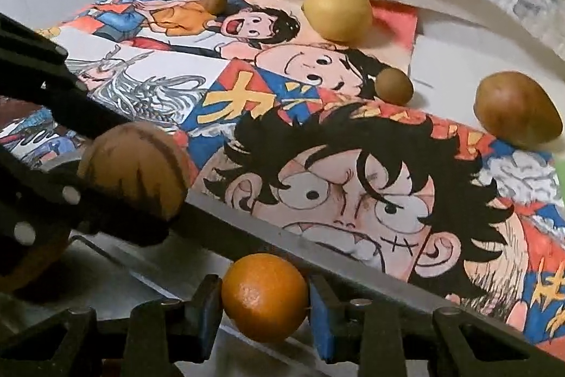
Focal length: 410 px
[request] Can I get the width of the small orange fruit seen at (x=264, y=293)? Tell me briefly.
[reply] Approximately 2.9 cm.
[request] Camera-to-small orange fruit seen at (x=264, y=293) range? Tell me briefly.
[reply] The depth is 13.3 cm.
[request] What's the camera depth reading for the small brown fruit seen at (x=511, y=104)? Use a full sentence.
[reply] The camera is 24.2 cm from the small brown fruit seen at (x=511, y=104).
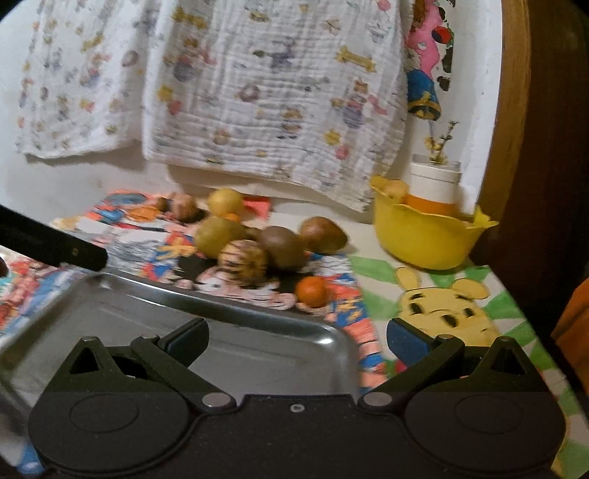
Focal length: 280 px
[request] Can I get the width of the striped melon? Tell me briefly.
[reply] Approximately 5.6 cm.
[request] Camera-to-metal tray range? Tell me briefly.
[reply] The depth is 22.6 cm.
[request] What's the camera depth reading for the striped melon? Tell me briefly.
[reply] The camera is 28.9 cm from the striped melon.
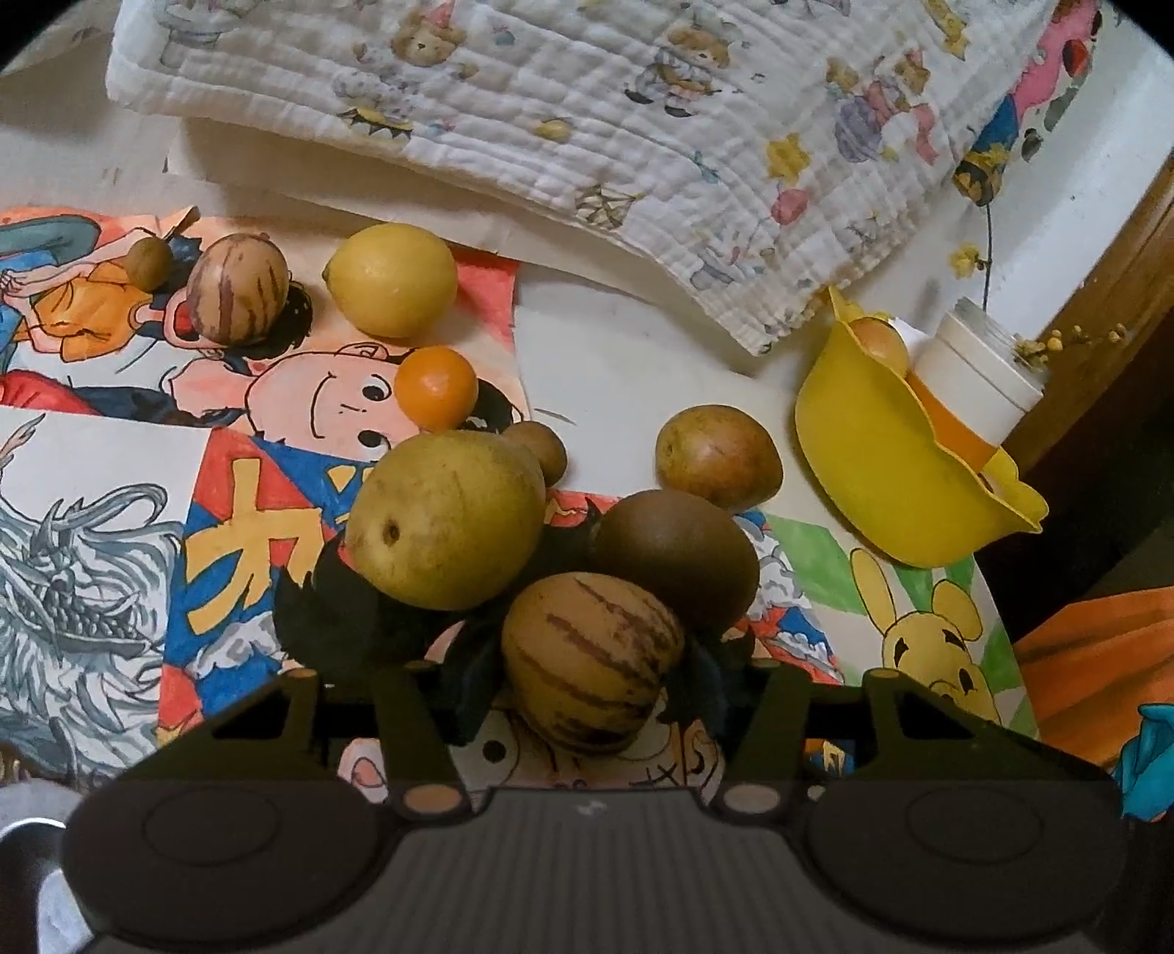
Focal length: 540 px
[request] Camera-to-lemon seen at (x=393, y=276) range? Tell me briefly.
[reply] The depth is 21.3 cm.
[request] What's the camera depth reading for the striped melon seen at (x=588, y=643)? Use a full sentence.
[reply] The camera is 12.4 cm from the striped melon seen at (x=588, y=643).
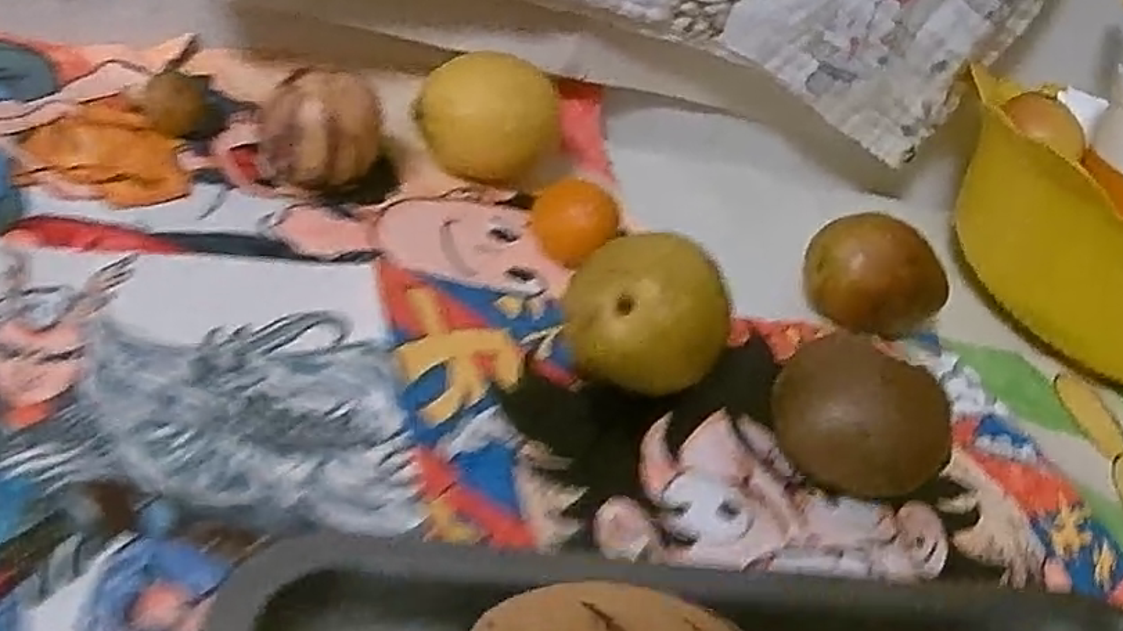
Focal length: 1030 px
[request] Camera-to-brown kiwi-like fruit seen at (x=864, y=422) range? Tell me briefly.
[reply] The depth is 32.3 cm.
